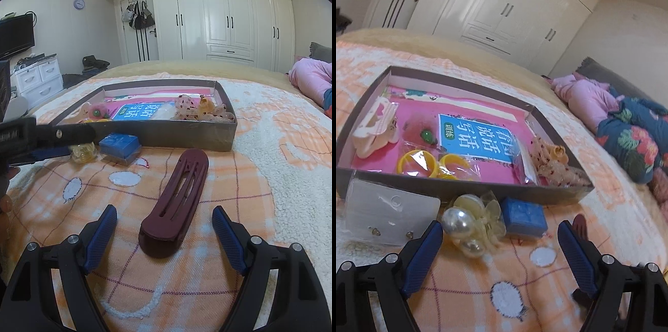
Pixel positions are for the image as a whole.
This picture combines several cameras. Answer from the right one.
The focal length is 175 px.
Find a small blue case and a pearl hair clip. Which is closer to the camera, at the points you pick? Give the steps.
Small blue case: pixel (525, 217), depth ≈ 14.8 cm
Pearl hair clip: pixel (471, 222), depth ≈ 11.0 cm
Compare the depths: 11.0 < 14.8
Answer: pearl hair clip
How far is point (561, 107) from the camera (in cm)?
77.8
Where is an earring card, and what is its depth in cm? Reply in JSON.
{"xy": [392, 217], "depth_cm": 9.2}
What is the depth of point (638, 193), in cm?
52.3
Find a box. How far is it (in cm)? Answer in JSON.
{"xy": [454, 188], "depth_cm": 12.2}
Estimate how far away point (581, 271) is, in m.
0.072
